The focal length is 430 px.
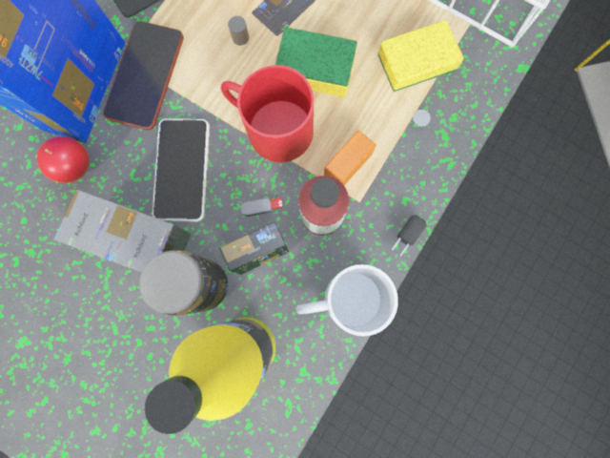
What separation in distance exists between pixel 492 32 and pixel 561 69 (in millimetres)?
1100

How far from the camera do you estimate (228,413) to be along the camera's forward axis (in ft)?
1.158

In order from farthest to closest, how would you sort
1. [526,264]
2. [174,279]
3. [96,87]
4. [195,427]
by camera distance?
[526,264], [96,87], [195,427], [174,279]

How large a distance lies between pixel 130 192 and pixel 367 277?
337mm

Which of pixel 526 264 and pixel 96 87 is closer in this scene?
pixel 96 87

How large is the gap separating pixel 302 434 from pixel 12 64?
0.522 metres

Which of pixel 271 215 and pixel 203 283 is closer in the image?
pixel 203 283

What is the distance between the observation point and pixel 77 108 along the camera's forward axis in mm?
557

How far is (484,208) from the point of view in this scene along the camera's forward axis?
1.407 metres

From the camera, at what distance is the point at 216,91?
60.3cm

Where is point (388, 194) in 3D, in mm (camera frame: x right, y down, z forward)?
(112, -47, 580)

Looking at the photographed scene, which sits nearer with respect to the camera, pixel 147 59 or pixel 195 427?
pixel 195 427

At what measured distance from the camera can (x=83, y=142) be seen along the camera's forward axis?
0.595 m

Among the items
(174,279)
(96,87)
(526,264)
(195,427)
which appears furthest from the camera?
(526,264)

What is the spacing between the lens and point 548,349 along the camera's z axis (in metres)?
1.336

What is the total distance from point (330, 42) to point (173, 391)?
47.9 centimetres

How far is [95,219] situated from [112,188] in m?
0.097

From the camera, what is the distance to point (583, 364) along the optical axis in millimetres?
1327

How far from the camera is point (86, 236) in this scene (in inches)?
19.63

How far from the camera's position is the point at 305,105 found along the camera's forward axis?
56.8 cm

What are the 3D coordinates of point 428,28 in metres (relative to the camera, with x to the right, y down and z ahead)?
(0.166, -0.269, 0.580)

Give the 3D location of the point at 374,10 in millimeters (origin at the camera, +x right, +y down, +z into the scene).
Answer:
(99, -313, 619)

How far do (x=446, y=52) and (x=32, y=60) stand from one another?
1.625 ft
